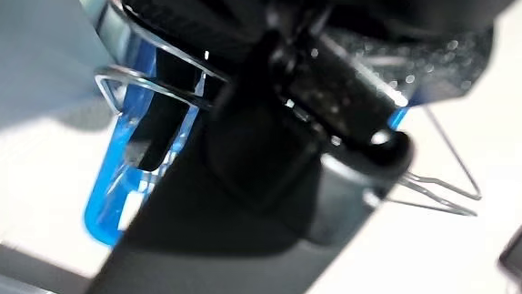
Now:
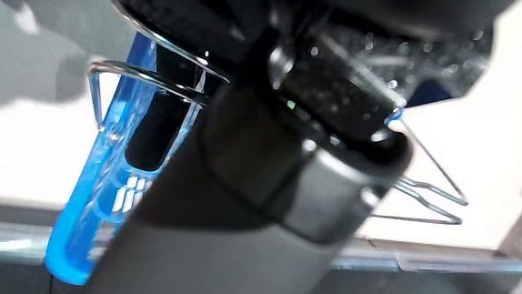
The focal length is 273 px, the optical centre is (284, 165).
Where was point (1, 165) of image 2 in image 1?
out of view
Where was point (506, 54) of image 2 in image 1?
[481, 196]
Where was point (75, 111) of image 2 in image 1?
[40, 139]
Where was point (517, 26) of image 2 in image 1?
[495, 174]
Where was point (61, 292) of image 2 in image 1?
out of view
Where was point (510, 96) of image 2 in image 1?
[480, 236]
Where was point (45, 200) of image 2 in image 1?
out of view
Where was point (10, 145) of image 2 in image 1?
out of view
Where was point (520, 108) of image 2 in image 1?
[489, 249]
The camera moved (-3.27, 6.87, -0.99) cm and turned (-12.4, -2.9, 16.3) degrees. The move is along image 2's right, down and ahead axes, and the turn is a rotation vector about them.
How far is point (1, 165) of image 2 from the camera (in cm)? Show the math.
In image 1: out of view, so can't triangulate
Depth by eye ≈ 49.4 cm
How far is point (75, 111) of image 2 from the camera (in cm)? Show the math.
In image 1: (40, 139)
Lens distortion: small
Without the rotation = (40, 139) rotated by (12.4, 2.9, -16.3) degrees = (54, 148)
Shift in y = 148 − 111 = 37 px
Pixels from centre = 148 − 165 = -17 px
Depth = (focal length × move down − pixels from centre × move ahead) / shift = (273 × 6.87 − (-17) × (-0.99)) / 37 = (1875.51 − 16.83) / 37 = 1858.68 / 37 = 50.2 cm
